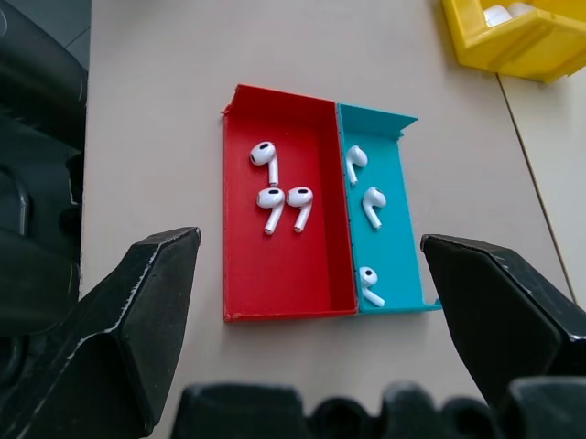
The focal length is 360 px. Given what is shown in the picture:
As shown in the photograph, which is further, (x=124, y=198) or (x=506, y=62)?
(x=506, y=62)

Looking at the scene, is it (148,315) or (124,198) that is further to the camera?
(124,198)

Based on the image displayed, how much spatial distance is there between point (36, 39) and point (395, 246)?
44.0 centimetres

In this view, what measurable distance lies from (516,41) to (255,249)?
0.320 metres

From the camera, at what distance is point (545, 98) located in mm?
405

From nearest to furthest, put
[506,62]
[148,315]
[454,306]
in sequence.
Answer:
[148,315]
[454,306]
[506,62]

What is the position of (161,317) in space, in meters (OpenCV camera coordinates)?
(-0.026, 0.020, 0.073)

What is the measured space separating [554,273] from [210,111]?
323 mm

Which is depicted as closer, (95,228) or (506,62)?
(95,228)

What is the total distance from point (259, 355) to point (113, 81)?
0.648 ft

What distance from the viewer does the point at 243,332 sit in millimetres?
211

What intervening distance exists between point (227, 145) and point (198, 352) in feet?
0.436

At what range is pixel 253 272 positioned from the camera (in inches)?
8.81

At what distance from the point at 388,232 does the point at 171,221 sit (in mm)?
153

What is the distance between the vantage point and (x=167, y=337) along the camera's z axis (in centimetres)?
7.6

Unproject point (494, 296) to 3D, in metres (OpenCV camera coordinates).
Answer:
(0.042, 0.016, 0.073)

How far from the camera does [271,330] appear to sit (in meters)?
0.217

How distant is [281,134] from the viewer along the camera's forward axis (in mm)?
264

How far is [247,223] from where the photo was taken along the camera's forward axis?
233 millimetres

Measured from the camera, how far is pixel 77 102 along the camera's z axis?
43.2 centimetres

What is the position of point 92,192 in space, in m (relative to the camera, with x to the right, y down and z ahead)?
(-0.115, -0.015, 0.209)

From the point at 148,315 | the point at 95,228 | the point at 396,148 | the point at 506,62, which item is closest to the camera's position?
the point at 148,315

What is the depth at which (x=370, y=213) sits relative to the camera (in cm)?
26.4
